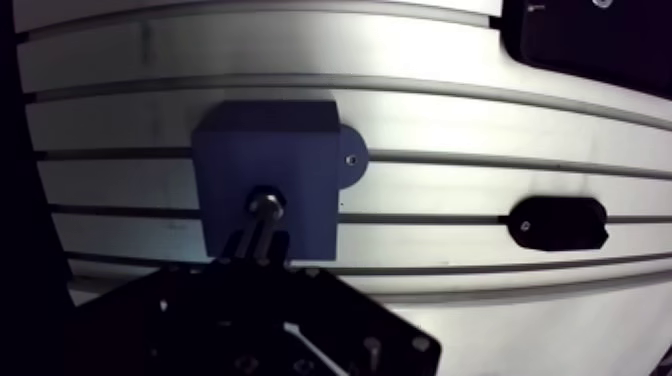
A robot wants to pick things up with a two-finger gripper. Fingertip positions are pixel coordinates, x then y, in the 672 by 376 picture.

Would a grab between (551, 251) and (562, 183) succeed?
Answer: Yes

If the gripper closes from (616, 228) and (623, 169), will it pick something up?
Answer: No

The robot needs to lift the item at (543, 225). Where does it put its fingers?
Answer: [[530, 263], [577, 178]]

